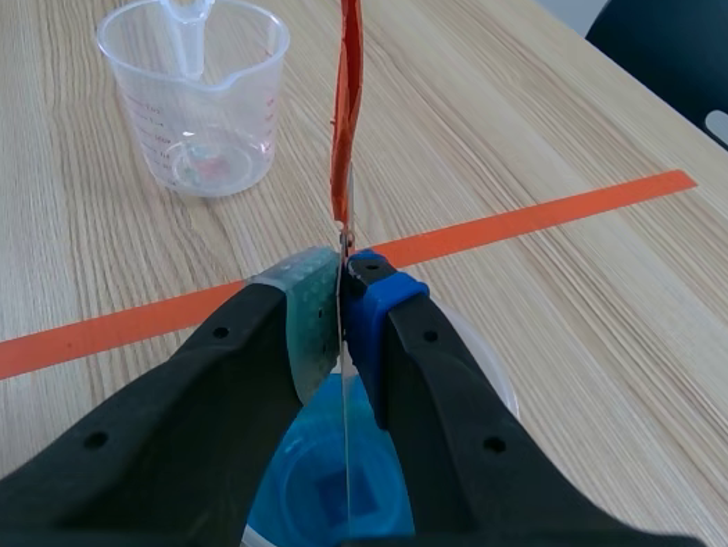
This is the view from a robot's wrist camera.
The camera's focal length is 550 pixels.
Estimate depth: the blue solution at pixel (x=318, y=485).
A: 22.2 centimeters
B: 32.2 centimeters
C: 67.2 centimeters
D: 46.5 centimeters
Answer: A
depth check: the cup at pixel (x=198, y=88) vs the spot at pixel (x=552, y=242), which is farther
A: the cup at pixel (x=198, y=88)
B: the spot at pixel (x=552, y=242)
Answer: B
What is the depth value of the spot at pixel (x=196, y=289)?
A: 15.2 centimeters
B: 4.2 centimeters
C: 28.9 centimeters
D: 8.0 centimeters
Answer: C
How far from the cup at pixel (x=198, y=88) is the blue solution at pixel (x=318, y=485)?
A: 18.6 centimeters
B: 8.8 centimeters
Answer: A
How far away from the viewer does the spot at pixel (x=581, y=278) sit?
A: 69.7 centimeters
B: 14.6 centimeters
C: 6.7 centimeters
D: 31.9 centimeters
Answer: D
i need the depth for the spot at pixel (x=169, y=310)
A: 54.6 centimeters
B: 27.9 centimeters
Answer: B
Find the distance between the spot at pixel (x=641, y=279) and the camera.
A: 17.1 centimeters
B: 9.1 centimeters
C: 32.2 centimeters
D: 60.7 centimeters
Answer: C
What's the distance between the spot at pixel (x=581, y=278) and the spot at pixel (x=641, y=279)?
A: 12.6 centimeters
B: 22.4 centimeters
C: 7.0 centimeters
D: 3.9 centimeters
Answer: D
